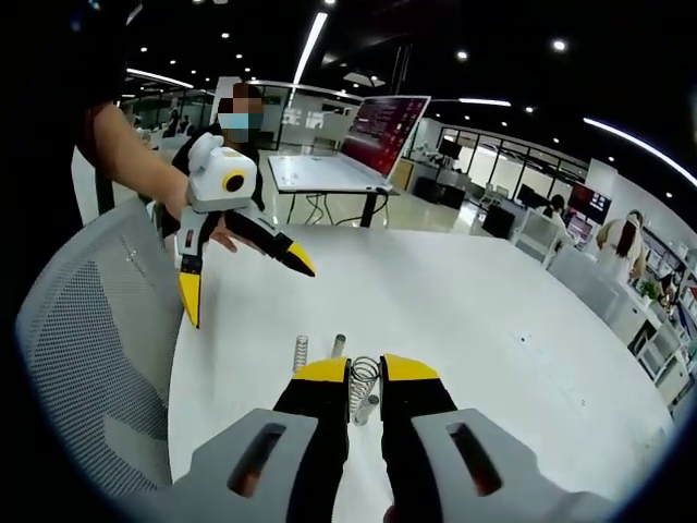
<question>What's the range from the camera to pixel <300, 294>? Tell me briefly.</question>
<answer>36.9 cm or so.</answer>
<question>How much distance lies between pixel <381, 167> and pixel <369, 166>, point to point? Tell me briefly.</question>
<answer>Around 5.5 cm.</answer>
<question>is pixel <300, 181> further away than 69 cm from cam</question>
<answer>no</answer>
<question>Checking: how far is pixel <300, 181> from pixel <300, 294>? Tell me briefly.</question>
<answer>That's roughly 24.0 cm.</answer>
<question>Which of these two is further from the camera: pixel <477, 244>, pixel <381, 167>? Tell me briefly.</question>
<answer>That's pixel <477, 244>.</answer>
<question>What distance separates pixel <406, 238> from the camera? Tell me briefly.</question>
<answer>The depth is 69.1 cm.</answer>
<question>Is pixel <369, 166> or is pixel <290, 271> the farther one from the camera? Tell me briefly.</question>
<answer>Pixel <369, 166> is farther.</answer>
